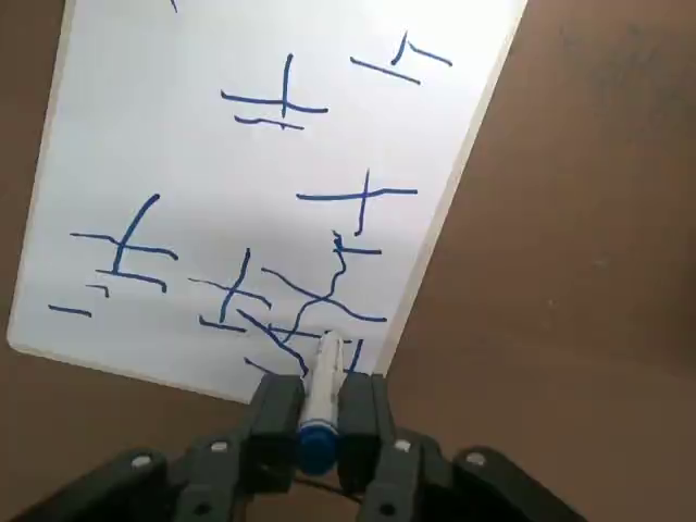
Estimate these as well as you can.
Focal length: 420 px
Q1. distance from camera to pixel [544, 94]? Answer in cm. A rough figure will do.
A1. 24 centimeters

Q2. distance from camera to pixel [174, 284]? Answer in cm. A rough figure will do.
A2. 24 centimeters

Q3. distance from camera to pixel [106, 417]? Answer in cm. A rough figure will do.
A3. 26 centimeters

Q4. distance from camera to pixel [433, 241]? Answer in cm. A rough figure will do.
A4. 26 centimeters

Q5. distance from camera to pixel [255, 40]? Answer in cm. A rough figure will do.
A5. 22 centimeters

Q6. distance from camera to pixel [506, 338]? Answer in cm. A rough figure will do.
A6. 28 centimeters

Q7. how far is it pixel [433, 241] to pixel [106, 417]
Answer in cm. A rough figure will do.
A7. 23 centimeters

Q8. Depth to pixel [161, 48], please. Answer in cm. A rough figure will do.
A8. 21 centimeters

